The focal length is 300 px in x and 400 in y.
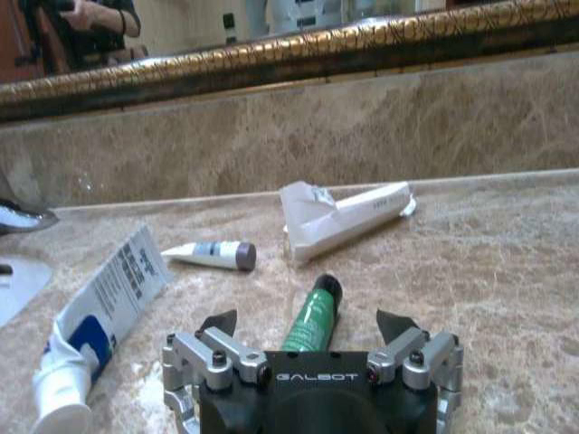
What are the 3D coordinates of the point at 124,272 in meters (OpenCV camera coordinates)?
(-0.149, 0.033, 0.261)

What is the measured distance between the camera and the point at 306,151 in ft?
1.55

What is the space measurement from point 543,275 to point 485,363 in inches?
4.54

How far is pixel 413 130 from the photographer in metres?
0.44

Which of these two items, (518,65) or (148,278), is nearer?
(148,278)

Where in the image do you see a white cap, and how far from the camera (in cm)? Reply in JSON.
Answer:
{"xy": [63, 403], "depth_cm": 17.1}

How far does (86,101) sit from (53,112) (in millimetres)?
75

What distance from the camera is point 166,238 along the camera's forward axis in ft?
1.33

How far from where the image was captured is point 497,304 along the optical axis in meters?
0.23

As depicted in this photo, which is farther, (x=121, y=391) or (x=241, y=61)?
(x=241, y=61)

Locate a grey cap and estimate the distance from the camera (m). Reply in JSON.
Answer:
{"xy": [246, 257], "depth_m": 0.307}

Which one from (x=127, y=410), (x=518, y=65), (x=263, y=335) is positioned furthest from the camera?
(x=518, y=65)

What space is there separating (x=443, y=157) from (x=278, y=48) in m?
0.28

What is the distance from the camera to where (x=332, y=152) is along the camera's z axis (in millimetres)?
467

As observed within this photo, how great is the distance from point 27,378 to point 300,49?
404 millimetres

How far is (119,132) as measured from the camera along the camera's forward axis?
0.51 meters

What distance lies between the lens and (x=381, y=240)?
0.33 meters

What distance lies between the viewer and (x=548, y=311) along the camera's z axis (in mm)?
220

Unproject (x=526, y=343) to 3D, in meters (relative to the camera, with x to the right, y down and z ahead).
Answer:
(0.161, 0.061, 0.200)

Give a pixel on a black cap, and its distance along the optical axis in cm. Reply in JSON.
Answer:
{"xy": [330, 287], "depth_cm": 23.2}
